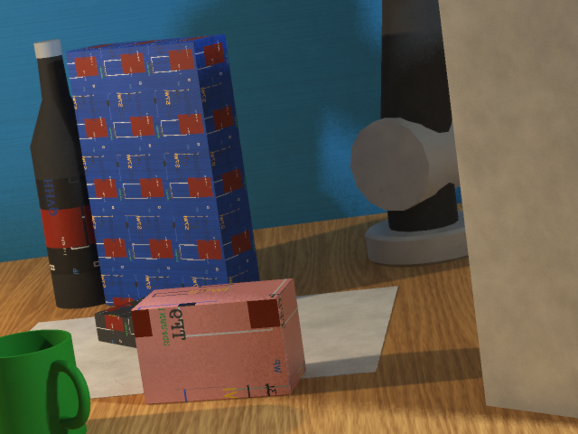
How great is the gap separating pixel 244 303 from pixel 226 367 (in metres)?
0.06

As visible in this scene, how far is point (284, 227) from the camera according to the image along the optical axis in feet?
7.16

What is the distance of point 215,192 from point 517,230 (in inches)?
20.97

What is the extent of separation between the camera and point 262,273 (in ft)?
6.31

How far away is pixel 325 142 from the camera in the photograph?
7.159 feet

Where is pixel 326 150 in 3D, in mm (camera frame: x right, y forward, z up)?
(50, 2184, 88)

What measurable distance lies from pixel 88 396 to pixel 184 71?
0.48 m

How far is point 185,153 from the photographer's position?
174.4 cm

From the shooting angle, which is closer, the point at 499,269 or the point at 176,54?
the point at 499,269

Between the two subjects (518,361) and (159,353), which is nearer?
(518,361)

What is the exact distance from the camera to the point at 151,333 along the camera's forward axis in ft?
4.73

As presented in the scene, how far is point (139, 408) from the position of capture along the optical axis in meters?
1.45

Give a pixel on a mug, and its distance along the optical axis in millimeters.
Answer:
(41,384), 1356 millimeters

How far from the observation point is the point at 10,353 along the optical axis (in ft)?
4.68

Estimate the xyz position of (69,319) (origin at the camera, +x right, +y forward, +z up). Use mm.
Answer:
(-242, 1821, -113)

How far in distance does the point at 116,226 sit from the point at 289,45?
449mm

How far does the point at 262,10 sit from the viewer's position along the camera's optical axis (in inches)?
84.69

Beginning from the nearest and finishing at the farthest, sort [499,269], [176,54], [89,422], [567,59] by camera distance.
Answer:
[567,59]
[499,269]
[89,422]
[176,54]
